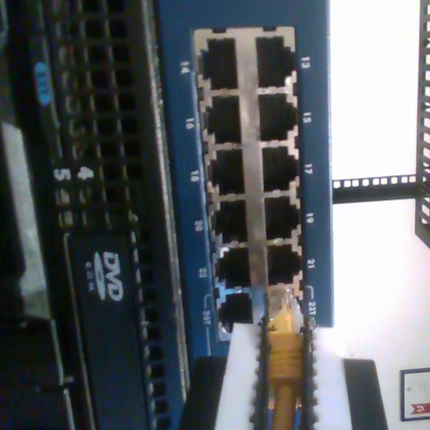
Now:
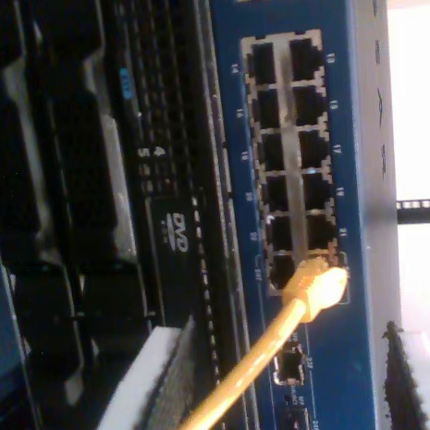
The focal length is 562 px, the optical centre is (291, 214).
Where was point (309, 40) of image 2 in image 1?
[280, 39]
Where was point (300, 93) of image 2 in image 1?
[266, 102]
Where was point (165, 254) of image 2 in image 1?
[91, 305]
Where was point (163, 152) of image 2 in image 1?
[90, 174]
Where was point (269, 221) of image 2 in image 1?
[222, 254]
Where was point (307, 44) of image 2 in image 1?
[278, 44]
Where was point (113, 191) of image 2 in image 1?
[18, 227]
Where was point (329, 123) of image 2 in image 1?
[300, 138]
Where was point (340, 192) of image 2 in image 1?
[310, 219]
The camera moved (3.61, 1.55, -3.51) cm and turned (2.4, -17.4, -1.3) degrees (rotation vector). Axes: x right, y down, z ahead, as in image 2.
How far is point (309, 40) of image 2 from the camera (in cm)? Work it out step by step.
In image 1: (280, 39)
Lens distortion: small
Without the rotation = (280, 39) rotated by (-2.4, 17.4, 1.3) degrees = (458, 60)
Disparity in x = 458 - 309 = 149 px
Pixels from centre = 458 - 291 = 167 px
Depth = (focal length · move right - pixels from centre · move ahead) / disparity = (562 · 3.61 - 167 · (-3.51)) / 149 = (2028.82 - (-586.17)) / 149 = 2614.99 / 149 = 17.6 cm
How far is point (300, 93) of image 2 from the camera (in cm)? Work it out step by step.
In image 1: (266, 102)
Lens distortion: small
Without the rotation = (266, 102) rotated by (-2.4, 17.4, 1.3) degrees = (442, 125)
Disparity in x = 442 - 300 = 142 px
Pixels from centre = 442 - 291 = 151 px
Depth = (focal length · move right - pixels from centre · move ahead) / disparity = (562 · 3.61 - 151 · (-3.51)) / 142 = (2028.82 - (-530.01)) / 142 = 2558.83 / 142 = 18.0 cm
